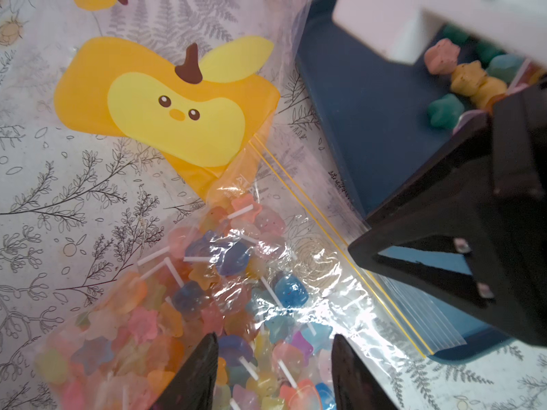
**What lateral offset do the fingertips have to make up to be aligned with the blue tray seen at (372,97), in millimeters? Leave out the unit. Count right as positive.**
74

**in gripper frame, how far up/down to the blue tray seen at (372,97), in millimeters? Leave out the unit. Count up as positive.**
82

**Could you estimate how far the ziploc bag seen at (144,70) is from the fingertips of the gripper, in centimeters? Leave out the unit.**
16.6

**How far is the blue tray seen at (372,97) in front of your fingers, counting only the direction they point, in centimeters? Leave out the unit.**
13.5

